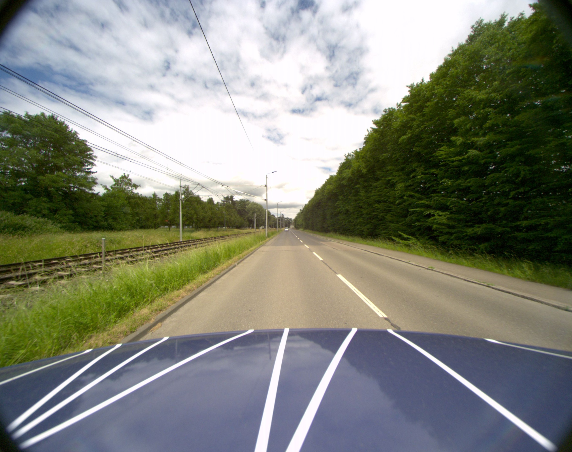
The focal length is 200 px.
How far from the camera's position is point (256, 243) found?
59.6 feet

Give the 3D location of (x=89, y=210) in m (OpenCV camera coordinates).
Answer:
(-28.50, -2.57, 28.98)

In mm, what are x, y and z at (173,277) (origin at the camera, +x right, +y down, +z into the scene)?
(-2958, 1267, 5228)

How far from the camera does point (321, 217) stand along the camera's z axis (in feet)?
165

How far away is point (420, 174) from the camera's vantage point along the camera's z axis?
13.5 meters

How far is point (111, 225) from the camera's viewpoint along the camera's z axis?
34.1 metres

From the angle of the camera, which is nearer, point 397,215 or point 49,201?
point 397,215

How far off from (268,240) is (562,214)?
811 inches

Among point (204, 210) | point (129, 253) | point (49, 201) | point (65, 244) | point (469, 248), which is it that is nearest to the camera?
point (469, 248)

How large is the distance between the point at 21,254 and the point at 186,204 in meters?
30.5

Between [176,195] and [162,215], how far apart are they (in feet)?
30.6

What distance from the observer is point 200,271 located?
21.9 feet

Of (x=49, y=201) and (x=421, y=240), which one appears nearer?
(x=421, y=240)

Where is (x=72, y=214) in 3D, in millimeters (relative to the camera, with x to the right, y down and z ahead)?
(-32120, -2055, 30085)

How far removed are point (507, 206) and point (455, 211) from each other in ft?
6.47

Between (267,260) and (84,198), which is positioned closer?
(267,260)

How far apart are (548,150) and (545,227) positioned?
3238mm

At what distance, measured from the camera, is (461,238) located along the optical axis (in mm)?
11759

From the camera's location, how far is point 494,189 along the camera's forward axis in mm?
8645

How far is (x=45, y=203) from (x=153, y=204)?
30.3 meters

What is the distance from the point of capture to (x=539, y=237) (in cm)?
753

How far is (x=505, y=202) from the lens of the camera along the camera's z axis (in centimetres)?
845

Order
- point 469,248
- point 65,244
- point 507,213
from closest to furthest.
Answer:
point 507,213
point 469,248
point 65,244
